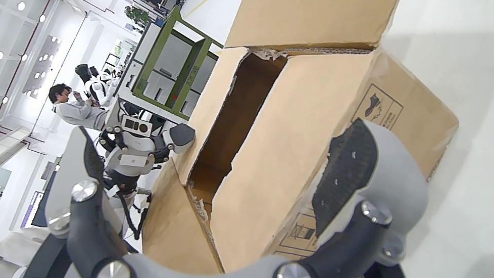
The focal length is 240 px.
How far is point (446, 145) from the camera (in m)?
0.23
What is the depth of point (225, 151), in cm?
49.7
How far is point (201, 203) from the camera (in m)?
0.33
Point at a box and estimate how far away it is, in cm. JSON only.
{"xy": [302, 66], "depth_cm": 24.2}
